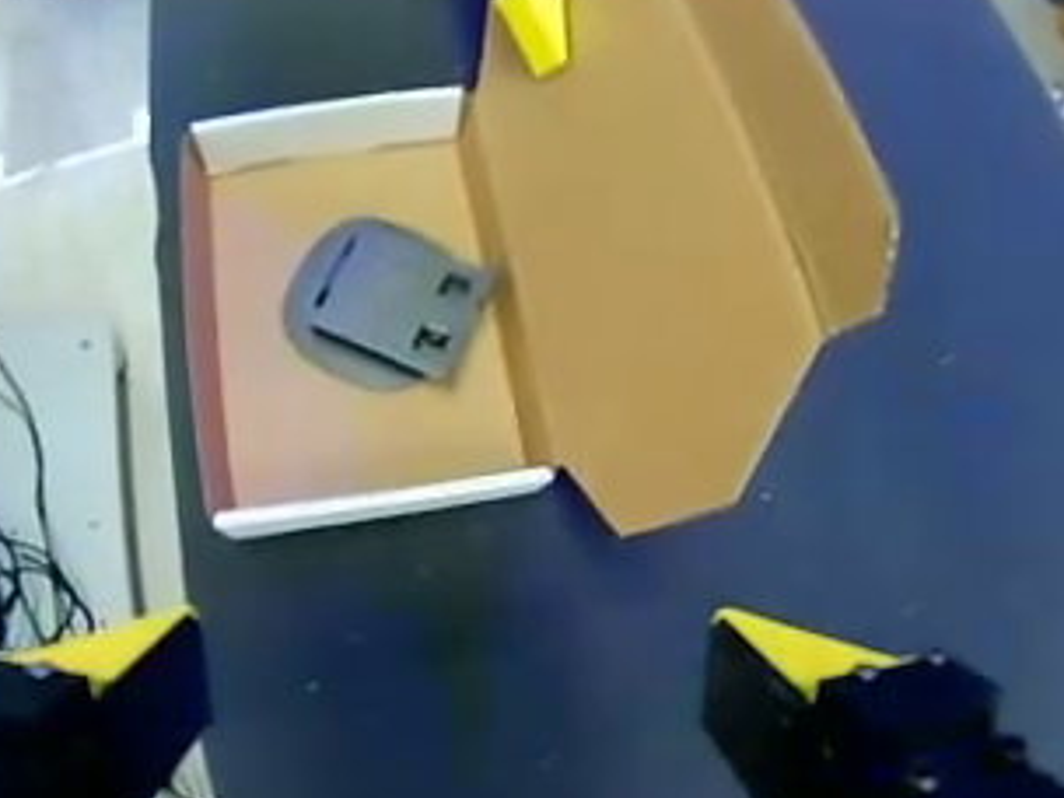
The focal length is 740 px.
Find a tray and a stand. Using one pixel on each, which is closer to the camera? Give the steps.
Tray: at (344, 505), depth ≈ 28.7 cm
Stand: at (390, 295), depth ≈ 34.0 cm
Compare the depths: 28.7 < 34.0
Closer: tray
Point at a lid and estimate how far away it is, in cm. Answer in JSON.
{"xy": [677, 194], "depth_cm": 23.0}
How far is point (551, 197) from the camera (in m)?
0.303
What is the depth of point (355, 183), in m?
0.380
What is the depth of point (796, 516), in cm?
33.2
